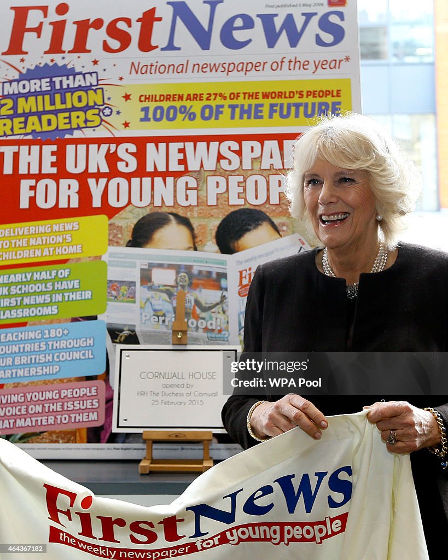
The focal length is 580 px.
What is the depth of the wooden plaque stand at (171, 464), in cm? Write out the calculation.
Endpoints: (139, 464), (213, 463)
Actual size ~ 28.9 cm
Apparent size = sqrt((213 - 139)**2 + (464 - 463)**2) = 74 px
Distance = focal length * actual size / apparent size = 580 * 28.9 / 74 = 226.5 cm
